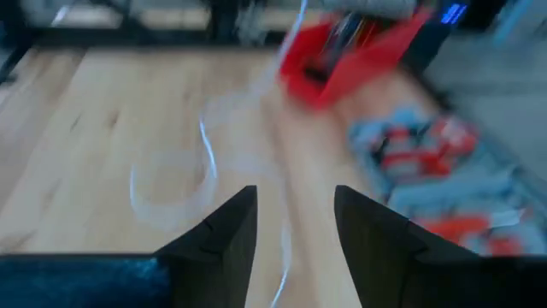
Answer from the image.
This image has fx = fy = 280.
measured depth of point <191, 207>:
31.2 centimeters
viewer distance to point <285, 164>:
36.8 centimeters
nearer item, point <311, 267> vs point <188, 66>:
point <311, 267>
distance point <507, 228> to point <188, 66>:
51.7 centimeters
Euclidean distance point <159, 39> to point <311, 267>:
48.3 centimeters
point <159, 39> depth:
52.5 centimeters
